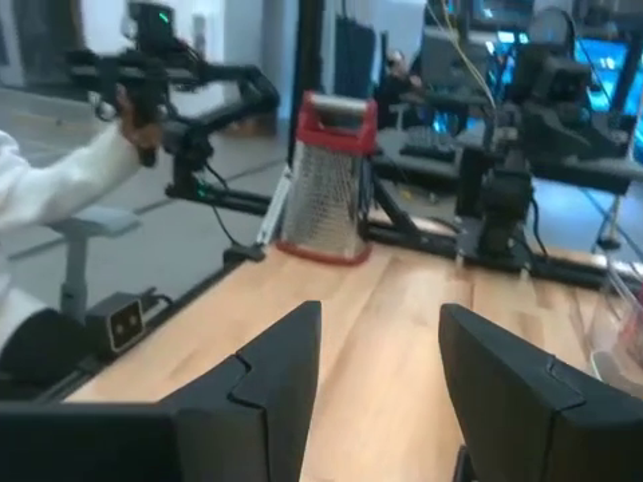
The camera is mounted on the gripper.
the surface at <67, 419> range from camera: 0.04m
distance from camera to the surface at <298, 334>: 0.08m
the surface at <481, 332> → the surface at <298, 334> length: 0.04m
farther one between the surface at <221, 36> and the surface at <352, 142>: the surface at <221, 36>
